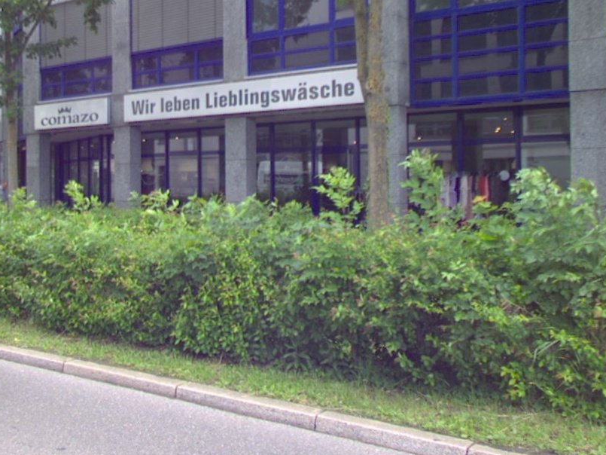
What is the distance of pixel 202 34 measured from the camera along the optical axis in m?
18.3

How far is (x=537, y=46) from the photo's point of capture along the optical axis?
15.1 m

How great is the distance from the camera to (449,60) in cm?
1602

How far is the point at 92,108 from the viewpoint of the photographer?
19930mm

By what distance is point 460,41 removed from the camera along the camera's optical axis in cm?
1585

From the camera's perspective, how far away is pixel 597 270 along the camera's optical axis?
5047 millimetres

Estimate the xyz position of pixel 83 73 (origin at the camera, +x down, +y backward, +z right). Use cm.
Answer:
(-426, -2057, -623)

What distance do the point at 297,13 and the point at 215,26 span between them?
3148mm

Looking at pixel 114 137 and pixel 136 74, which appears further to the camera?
pixel 114 137

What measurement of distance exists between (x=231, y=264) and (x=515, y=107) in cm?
1275

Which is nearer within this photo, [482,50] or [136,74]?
[482,50]

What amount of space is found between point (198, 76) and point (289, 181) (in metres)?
3.82

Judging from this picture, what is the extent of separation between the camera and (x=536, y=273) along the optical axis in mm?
5210

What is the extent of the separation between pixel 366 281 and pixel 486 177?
1245cm

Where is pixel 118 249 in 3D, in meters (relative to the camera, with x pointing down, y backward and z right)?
(0.21, -6.75, -1.69)

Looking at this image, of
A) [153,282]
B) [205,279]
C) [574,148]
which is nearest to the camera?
[205,279]

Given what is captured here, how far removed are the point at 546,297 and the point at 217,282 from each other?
7.71 feet

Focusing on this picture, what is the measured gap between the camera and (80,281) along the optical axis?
683 centimetres

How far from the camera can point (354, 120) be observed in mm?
19417

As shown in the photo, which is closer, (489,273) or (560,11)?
(489,273)

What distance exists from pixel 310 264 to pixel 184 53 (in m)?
14.2

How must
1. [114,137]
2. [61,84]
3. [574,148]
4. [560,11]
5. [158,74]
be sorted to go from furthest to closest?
[114,137]
[61,84]
[158,74]
[574,148]
[560,11]

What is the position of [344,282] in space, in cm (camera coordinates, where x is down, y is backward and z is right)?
(38, -562, 27)
